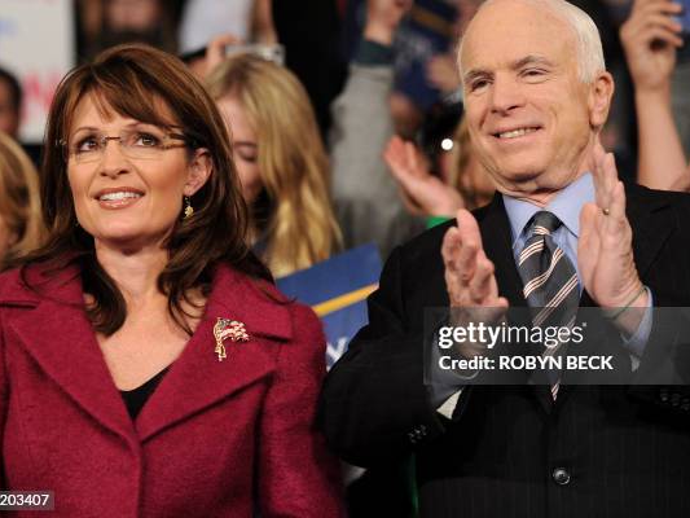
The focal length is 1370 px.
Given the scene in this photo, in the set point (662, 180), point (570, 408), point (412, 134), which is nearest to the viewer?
point (570, 408)

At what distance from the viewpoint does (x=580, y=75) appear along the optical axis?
2.75 metres

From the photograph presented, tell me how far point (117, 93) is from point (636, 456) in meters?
1.25

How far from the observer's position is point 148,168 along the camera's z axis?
111 inches

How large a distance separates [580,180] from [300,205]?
144cm

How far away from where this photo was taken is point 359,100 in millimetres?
4262

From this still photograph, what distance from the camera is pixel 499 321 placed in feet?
7.80

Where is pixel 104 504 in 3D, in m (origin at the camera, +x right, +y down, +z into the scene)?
(-0.45, 0.46, 2.58)

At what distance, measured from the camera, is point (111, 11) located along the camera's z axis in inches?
194

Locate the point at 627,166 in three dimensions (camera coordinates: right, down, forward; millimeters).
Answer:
(819, -269, 3961)

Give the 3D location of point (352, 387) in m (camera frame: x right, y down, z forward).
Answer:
(0.01, 0.24, 2.55)

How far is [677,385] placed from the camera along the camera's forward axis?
7.77ft

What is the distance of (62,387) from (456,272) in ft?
2.66

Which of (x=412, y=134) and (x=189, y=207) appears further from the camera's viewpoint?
(x=412, y=134)

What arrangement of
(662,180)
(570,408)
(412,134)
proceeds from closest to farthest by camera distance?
(570,408) < (662,180) < (412,134)

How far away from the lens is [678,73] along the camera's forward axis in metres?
3.99

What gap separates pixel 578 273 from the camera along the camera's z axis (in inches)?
101

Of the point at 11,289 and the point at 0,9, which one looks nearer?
the point at 11,289

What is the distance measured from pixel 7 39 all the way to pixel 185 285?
2423 mm

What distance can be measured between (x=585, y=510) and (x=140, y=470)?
2.73 feet

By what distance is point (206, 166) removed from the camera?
2943 millimetres

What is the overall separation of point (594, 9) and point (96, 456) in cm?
204

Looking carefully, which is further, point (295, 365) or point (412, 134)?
point (412, 134)
